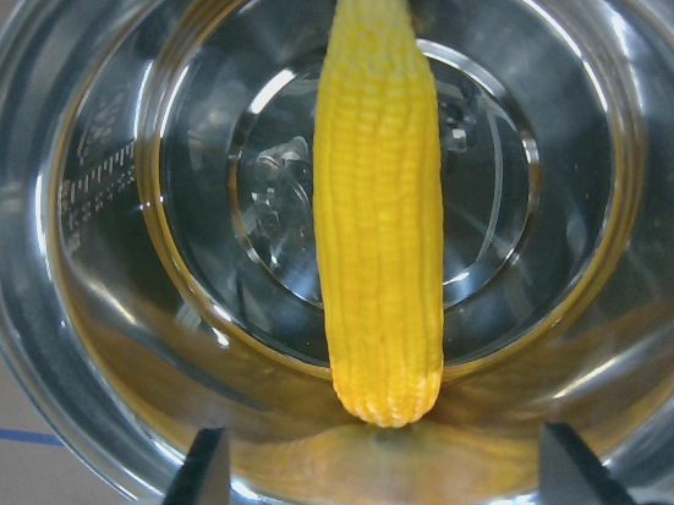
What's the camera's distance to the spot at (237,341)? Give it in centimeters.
26.6cm
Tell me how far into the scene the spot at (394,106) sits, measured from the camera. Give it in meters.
0.168m
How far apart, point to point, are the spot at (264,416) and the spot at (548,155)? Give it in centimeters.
16.2cm
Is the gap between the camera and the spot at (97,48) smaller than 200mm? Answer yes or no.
yes
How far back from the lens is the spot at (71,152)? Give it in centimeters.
16.4cm
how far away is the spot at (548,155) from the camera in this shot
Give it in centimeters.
23.1cm
